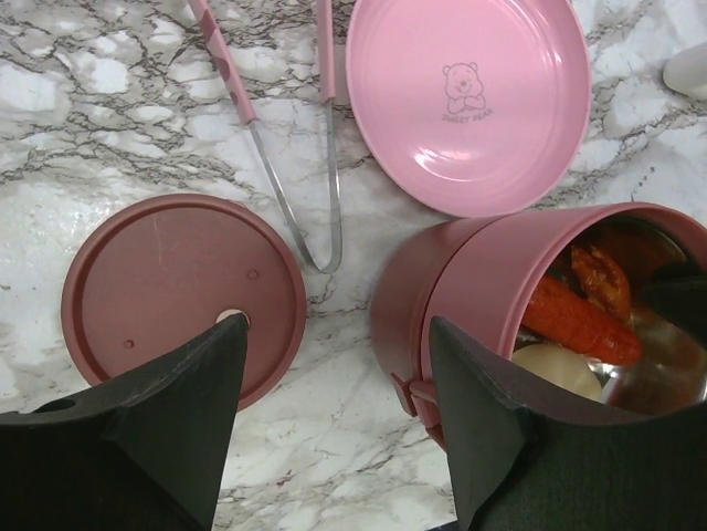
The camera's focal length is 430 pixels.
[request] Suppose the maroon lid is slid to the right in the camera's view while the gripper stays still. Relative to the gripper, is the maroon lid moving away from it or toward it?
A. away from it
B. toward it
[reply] B. toward it
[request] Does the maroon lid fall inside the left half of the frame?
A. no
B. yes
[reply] B. yes
